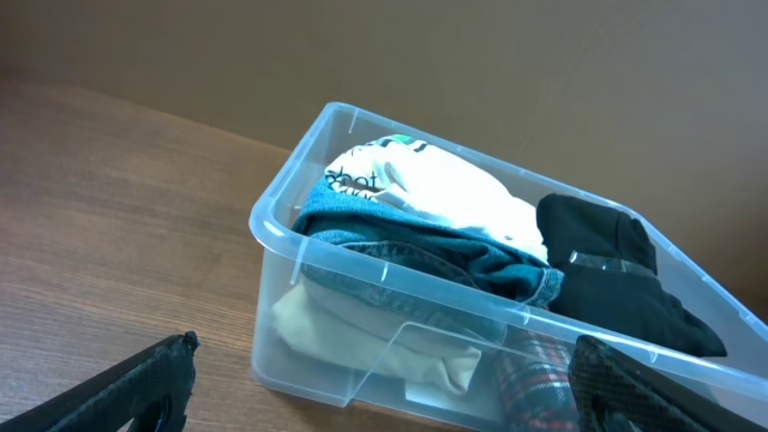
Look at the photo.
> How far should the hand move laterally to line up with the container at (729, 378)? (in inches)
7.8 in to the right to line up with the container at (729, 378).
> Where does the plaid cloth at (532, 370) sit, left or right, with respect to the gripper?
I'm going with right.
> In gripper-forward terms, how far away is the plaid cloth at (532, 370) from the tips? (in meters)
Roughly 0.106 m ahead of the tips.
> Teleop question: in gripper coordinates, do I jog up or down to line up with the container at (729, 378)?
In gripper coordinates, pointing straight at the container at (729, 378) requires the gripper to move down.
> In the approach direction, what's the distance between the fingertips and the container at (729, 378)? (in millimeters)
87 mm.
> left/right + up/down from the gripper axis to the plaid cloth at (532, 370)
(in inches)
To line the gripper up with the plaid cloth at (532, 370) in its own frame, it should move 3.7 in to the right and 4.8 in down.
